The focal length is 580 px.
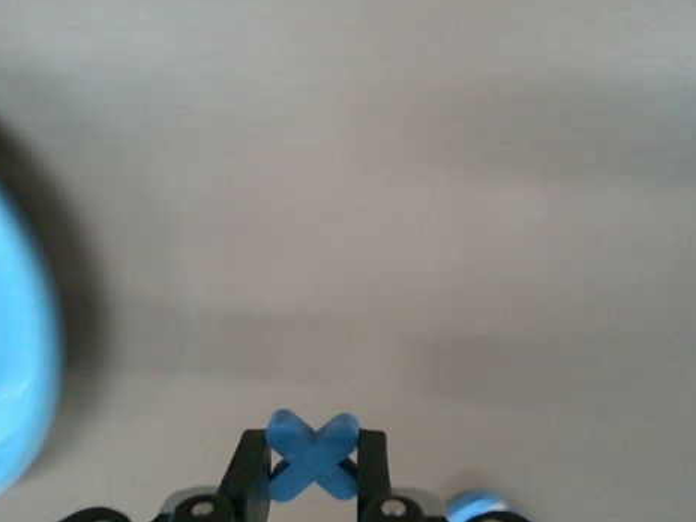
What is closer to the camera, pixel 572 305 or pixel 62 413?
pixel 572 305

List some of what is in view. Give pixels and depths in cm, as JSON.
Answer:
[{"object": "small blue x-shaped letter", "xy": [311, 456], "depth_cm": 14.8}]

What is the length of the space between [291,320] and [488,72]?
0.382ft

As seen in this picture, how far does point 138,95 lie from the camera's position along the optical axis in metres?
0.213

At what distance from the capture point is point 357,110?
20.5cm

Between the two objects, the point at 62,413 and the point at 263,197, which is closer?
the point at 263,197

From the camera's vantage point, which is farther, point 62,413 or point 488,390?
point 62,413

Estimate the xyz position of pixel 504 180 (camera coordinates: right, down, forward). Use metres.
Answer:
(0.055, -0.028, 0.206)

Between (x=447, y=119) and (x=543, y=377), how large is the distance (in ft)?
0.345

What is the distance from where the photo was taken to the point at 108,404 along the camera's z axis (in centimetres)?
25.2

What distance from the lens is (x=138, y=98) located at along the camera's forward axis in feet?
0.699

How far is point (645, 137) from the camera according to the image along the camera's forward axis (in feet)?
0.644

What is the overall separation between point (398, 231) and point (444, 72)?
0.058 m

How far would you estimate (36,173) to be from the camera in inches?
8.88

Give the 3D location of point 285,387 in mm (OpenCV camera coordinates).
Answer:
(-26, 52, 239)

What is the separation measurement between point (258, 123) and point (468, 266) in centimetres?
9.3

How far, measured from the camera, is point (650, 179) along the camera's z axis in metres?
0.200

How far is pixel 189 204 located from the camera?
22.2cm
